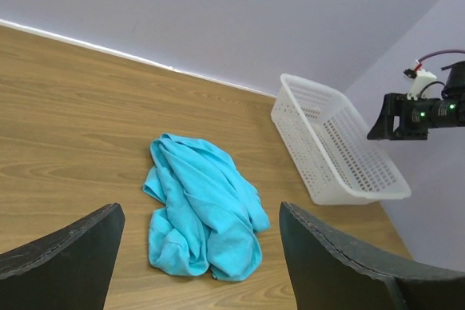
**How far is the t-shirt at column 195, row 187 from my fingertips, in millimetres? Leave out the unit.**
313

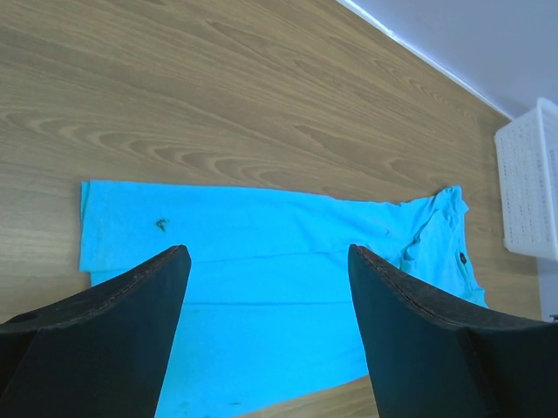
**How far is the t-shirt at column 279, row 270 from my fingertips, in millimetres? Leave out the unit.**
252

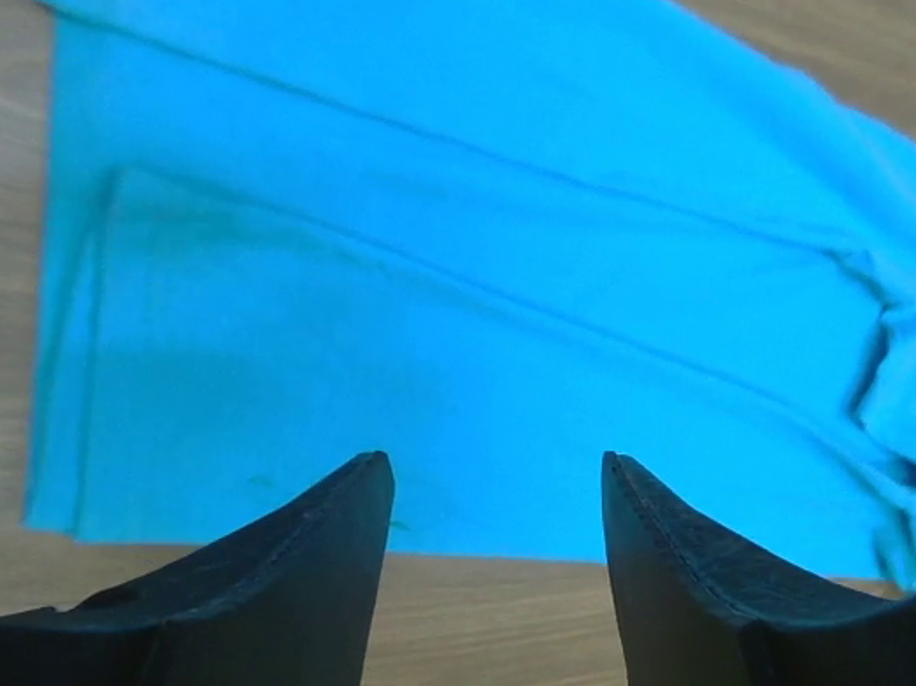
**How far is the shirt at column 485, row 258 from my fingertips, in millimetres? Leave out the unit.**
130

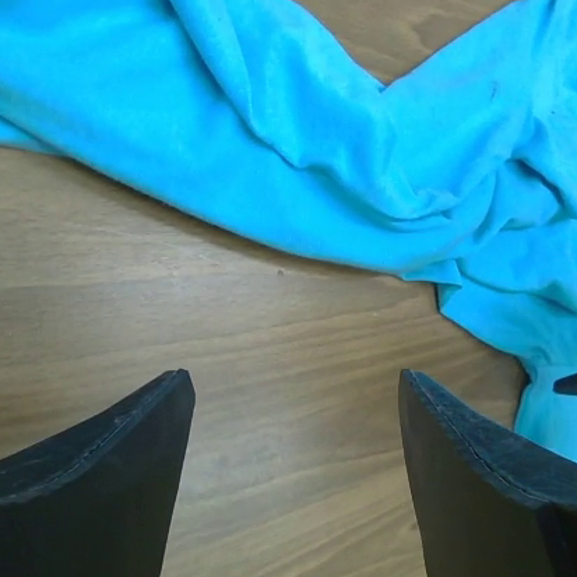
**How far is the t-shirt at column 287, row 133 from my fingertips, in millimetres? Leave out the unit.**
112

